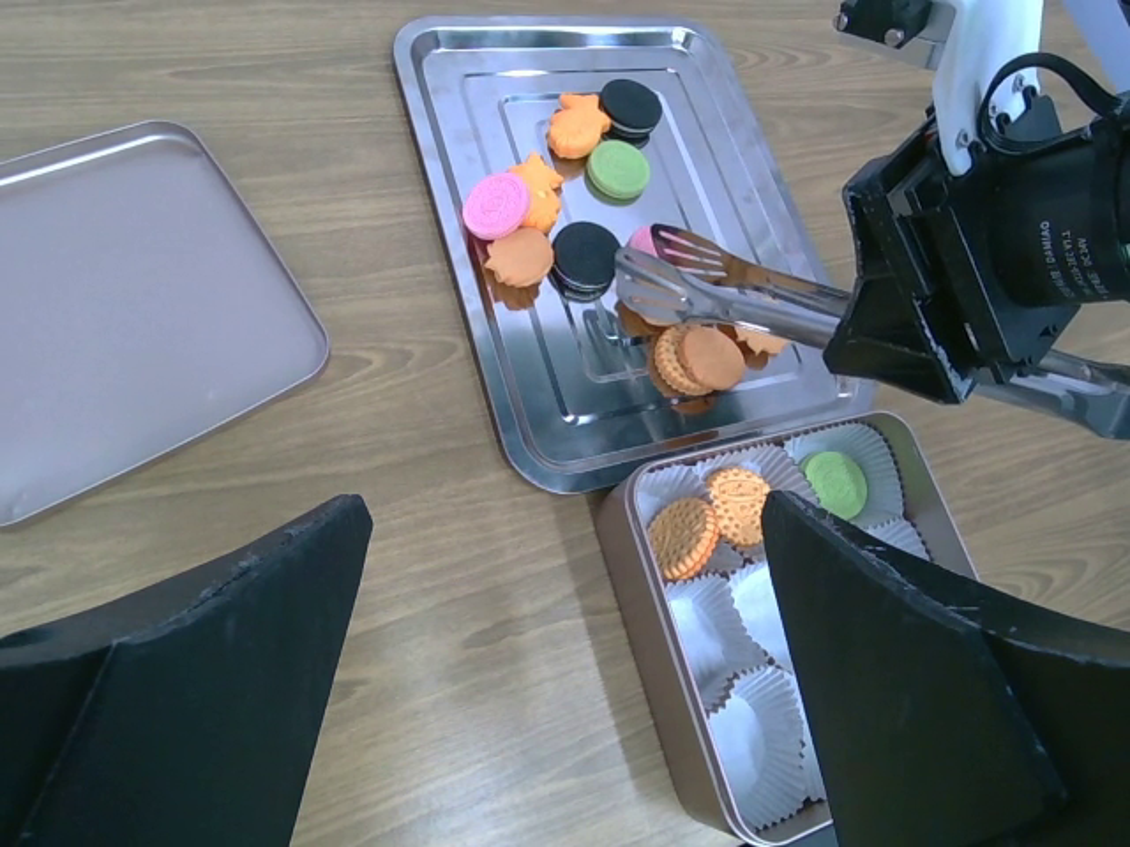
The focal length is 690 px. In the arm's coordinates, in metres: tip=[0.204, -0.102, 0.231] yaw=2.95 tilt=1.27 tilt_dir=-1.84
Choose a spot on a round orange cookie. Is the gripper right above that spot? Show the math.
Round orange cookie: at (684, 530)
Where the gripper would land: (460, 621)
Error right in the picture ≈ 0.113 m
Error up in the picture ≈ 0.045 m
Picture right, in the arm's axes = (cos(yaw), sin(yaw)) = (cos(2.95), sin(2.95)) = (-0.982, 0.190)
Picture up, in the arm's axes = (-sin(yaw), cos(yaw)) = (-0.190, -0.982)
Move = error right × picture right + error up × picture up = 0.113 × (-0.982, 0.190) + 0.045 × (-0.190, -0.982) = (-0.120, -0.023) m
New position = tip + move = (0.204, -0.102) + (-0.120, -0.023) = (0.084, -0.125) m
Length of the move = √((-0.120)² + (-0.023)²) = 0.122 m
Lined up (within 0.02 m)? 0.122 ≥ 0.02, so no
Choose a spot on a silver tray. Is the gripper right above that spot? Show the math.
Silver tray: at (583, 415)
Where the gripper would land: (460, 621)
Error right in the picture ≈ 0.067 m
Error up in the picture ≈ 0.121 m
Picture right, in the arm's axes = (cos(yaw), sin(yaw)) = (cos(2.95), sin(2.95)) = (-0.982, 0.190)
Picture up, in the arm's axes = (-sin(yaw), cos(yaw)) = (-0.190, -0.982)
Move = error right × picture right + error up × picture up = 0.067 × (-0.982, 0.190) + 0.121 × (-0.190, -0.982) = (-0.089, -0.106) m
New position = tip + move = (0.204, -0.102) + (-0.089, -0.106) = (0.115, -0.208) m
Length of the move = √((-0.089)² + (-0.106)²) = 0.138 m
Lined up (within 0.02 m)? 0.138 ≥ 0.02, so no
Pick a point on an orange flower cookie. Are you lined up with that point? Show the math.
Orange flower cookie: at (578, 127)
Where the gripper would land: (460, 621)
Error right in the picture ≈ 0.061 m
Error up in the picture ≈ 0.323 m
Picture right, in the arm's axes = (cos(yaw), sin(yaw)) = (cos(2.95), sin(2.95)) = (-0.982, 0.190)
Picture up, in the arm's axes = (-sin(yaw), cos(yaw)) = (-0.190, -0.982)
Move = error right × picture right + error up × picture up = 0.061 × (-0.982, 0.190) + 0.323 × (-0.190, -0.982) = (-0.121, -0.306) m
New position = tip + move = (0.204, -0.102) + (-0.121, -0.306) = (0.083, -0.408) m
Length of the move = √((-0.121)² + (-0.306)²) = 0.329 m
Lined up (within 0.02 m)? 0.329 ≥ 0.02, so no
